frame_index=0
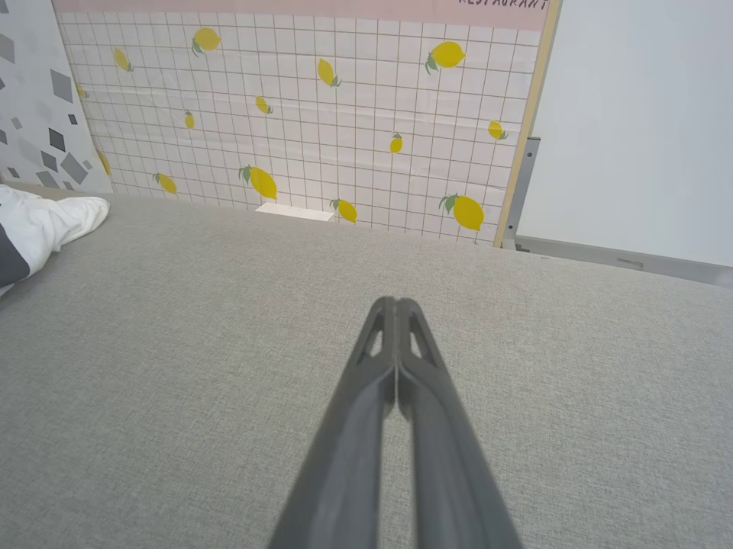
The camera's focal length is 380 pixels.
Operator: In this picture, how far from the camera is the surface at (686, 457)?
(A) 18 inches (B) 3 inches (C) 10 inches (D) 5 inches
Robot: C
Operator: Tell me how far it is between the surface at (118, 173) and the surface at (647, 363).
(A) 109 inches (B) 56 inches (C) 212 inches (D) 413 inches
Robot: B
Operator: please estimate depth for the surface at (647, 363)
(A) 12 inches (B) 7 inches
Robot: A
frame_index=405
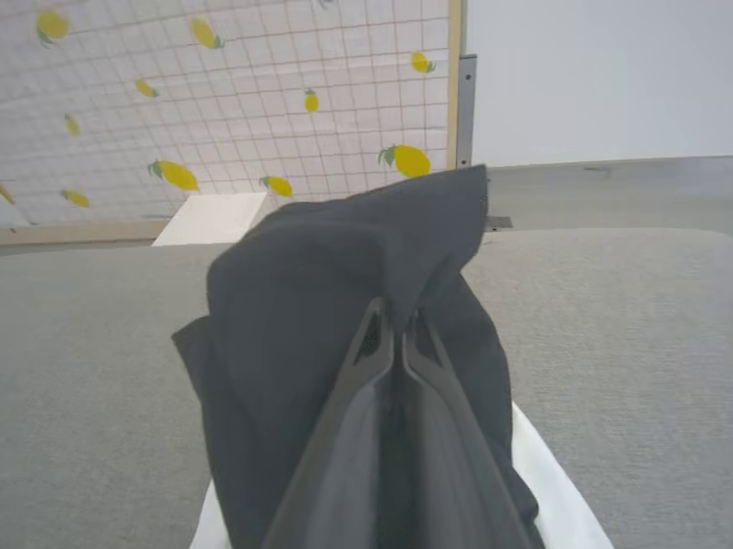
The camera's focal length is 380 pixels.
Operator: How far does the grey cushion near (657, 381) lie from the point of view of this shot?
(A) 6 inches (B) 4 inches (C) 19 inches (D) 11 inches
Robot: D
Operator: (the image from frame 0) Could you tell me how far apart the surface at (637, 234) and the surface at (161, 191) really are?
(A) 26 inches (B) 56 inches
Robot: B
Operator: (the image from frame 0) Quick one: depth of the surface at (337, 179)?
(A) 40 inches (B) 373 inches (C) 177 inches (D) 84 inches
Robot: A
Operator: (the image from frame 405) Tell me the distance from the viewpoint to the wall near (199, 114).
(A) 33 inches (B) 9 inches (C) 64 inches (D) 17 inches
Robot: A
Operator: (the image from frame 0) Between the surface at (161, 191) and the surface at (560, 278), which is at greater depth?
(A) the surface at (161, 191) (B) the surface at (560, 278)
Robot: A
